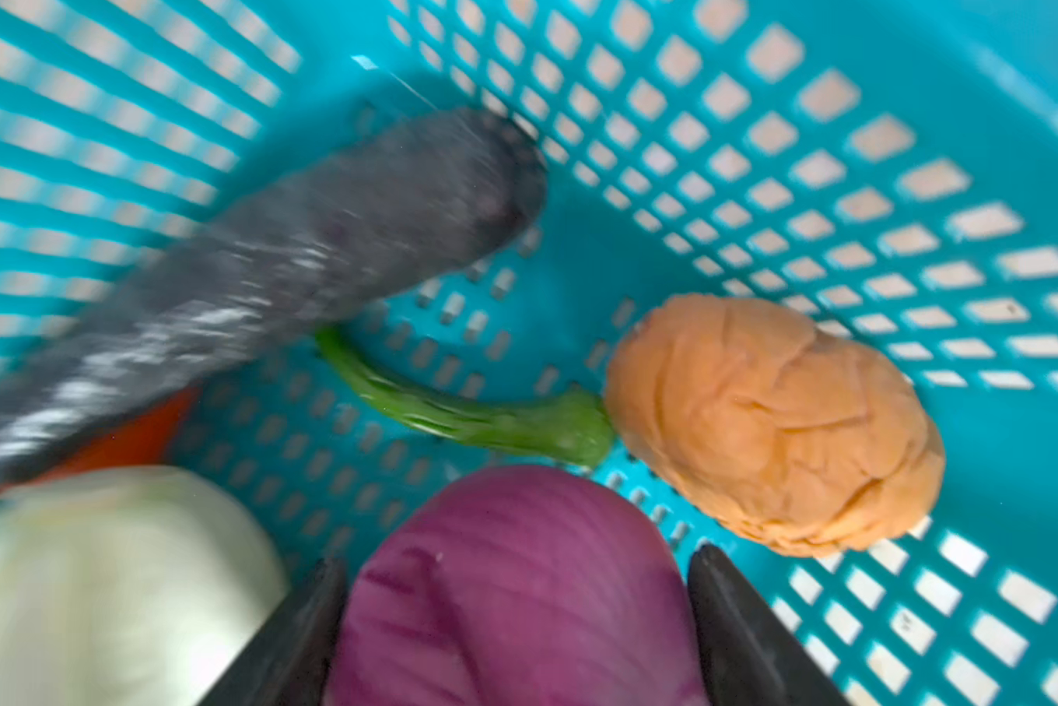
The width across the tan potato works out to 0.05 meters.
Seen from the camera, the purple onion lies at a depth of 0.07 meters.
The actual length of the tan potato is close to 0.08 meters.
